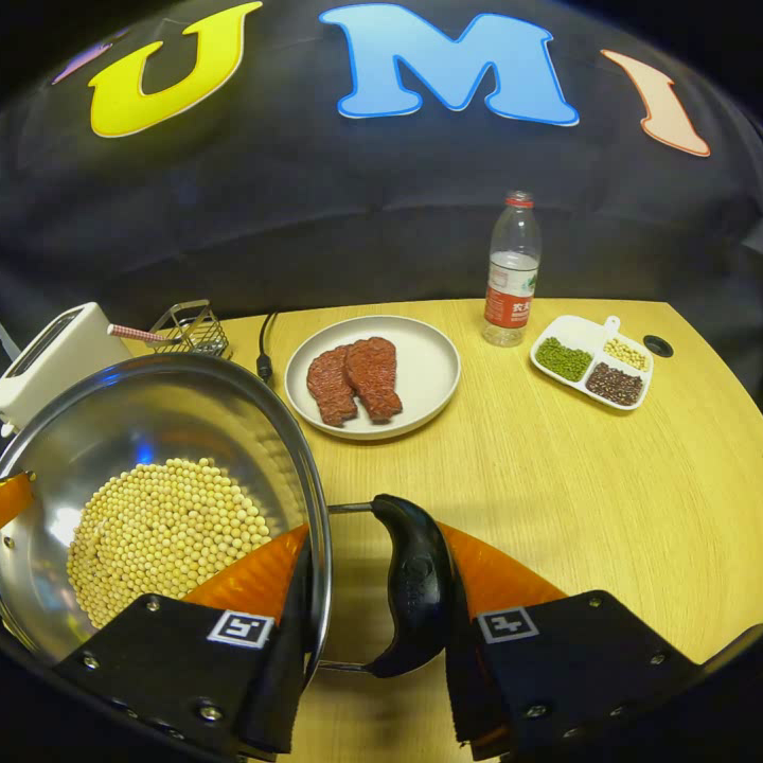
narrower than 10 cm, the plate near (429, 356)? No.
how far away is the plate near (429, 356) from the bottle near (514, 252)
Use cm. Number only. 18.3
